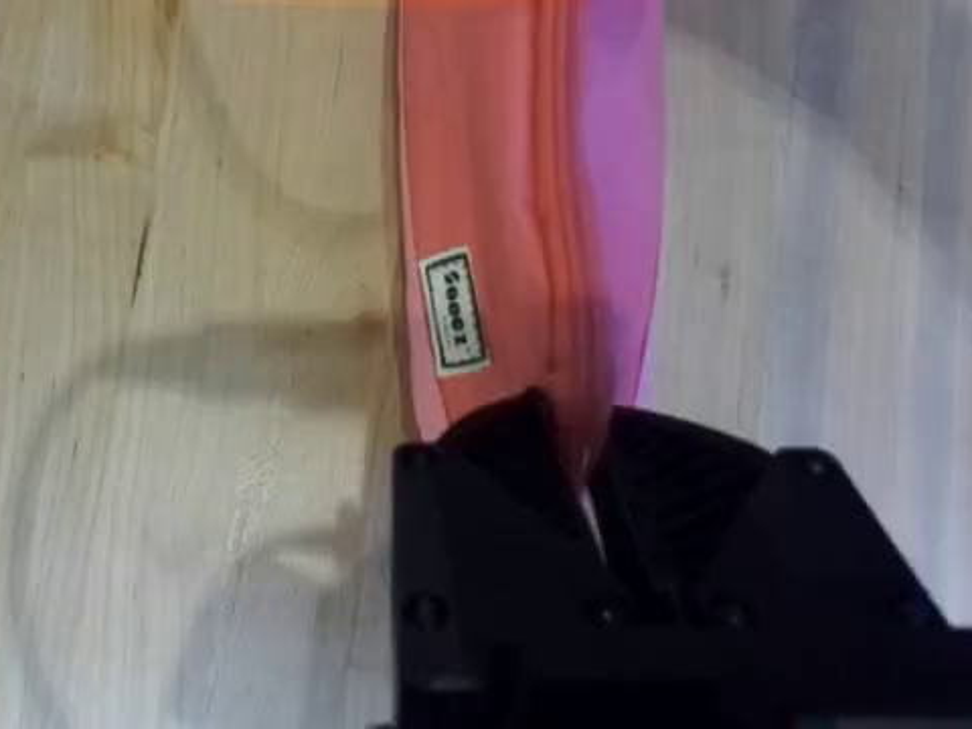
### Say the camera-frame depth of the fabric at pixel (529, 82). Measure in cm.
19.3

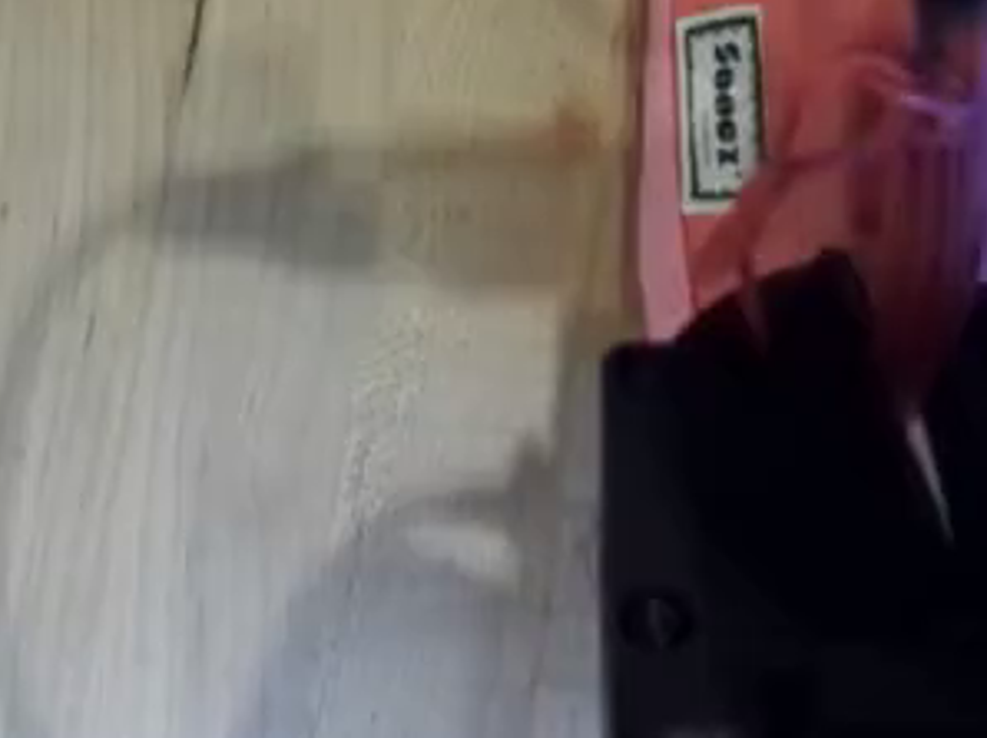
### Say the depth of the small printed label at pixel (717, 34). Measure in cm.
20.3

